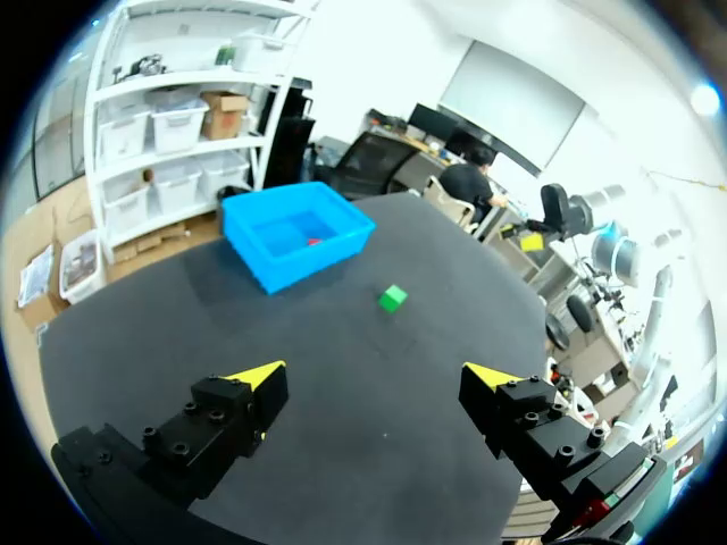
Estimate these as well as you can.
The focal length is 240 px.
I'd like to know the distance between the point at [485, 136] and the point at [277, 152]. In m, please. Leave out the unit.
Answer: 2.640
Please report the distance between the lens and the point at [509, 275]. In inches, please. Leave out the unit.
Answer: 30.1
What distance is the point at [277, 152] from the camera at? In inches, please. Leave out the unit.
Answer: 58.0
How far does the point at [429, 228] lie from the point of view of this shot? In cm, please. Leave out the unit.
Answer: 71.8
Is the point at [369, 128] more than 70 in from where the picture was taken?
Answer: yes
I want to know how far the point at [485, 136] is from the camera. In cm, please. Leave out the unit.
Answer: 255.9
